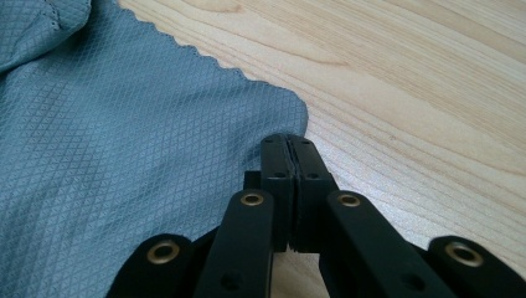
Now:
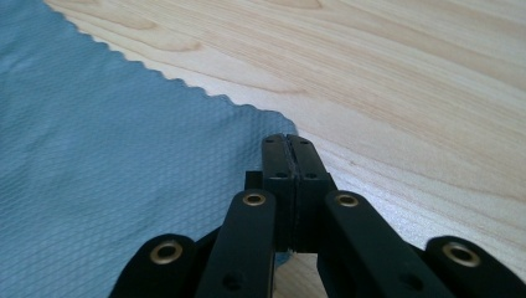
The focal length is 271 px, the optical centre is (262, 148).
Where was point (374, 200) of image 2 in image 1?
[412, 174]
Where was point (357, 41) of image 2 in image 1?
[399, 19]
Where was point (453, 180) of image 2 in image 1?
[488, 160]
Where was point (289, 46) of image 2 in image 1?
[331, 17]
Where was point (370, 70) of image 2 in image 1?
[411, 48]
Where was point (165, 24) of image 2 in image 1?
out of view
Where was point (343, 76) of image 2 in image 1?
[384, 52]
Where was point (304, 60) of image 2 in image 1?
[346, 32]
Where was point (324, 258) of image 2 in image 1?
on the gripper
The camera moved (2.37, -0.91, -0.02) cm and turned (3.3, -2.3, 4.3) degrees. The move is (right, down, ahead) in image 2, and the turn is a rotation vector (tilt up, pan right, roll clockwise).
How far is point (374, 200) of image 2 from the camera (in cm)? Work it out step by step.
In image 1: (412, 174)
Lens distortion: small
With the camera's turn undone = (412, 174) rotated by (-3.3, 2.3, -4.3) degrees = (430, 179)
Disparity in x = 430 − 374 = 56 px
Pixels from centre = 430 − 262 = 168 px
Depth = (focal length × move right − pixels from centre × move ahead) ÷ disparity = (271 × 2.37 − 168 × (-0.02)) ÷ 56 = (642.27 − (-3.36)) ÷ 56 = 645.63 ÷ 56 = 11.5 cm
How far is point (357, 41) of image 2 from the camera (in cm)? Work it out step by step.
In image 1: (399, 19)
Lens distortion: small
With the camera's turn undone = (399, 19) rotated by (-3.3, 2.3, -4.3) degrees = (400, 25)
Disparity in x = 400 − 357 = 43 px
Pixels from centre = 400 − 262 = 138 px
Depth = (focal length × move right − pixels from centre × move ahead) ÷ disparity = (271 × 2.37 − 138 × (-0.02)) ÷ 43 = (642.27 − (-2.76)) ÷ 43 = 645.03 ÷ 43 = 15.0 cm
